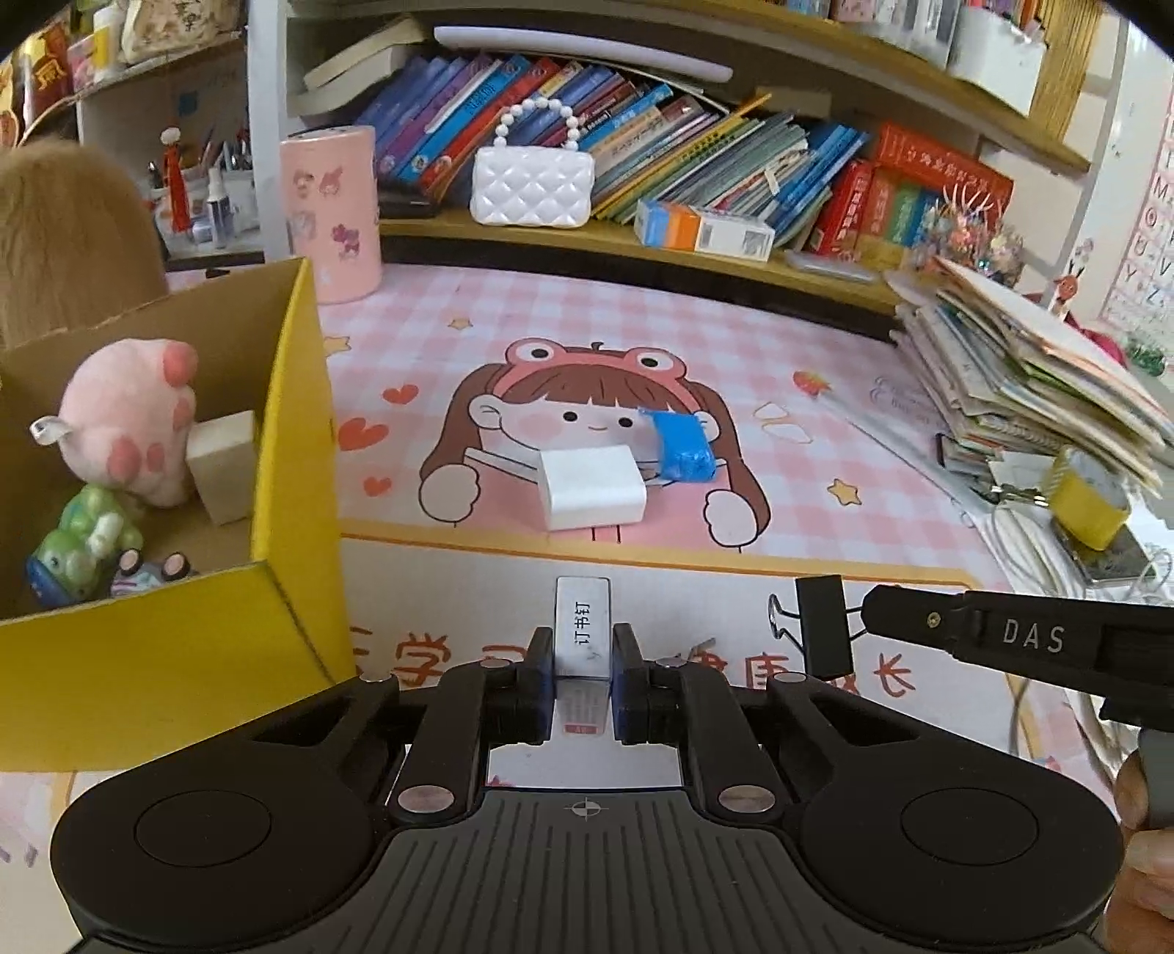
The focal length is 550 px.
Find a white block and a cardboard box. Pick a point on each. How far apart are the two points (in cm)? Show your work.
White block: at (593, 485), depth ≈ 27.8 cm
Cardboard box: at (275, 610), depth ≈ 12.4 cm
Difference in the image plane ≈ 9.2 cm
Depth difference = 27.8 − 12.4 = 15.4 cm
Distance = √(difference in the image plane² + depth difference²) = √(9.2² + 15.4²) = 17.9 cm
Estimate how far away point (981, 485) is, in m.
0.370
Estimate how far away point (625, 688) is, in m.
0.101
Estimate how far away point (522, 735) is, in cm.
9.5
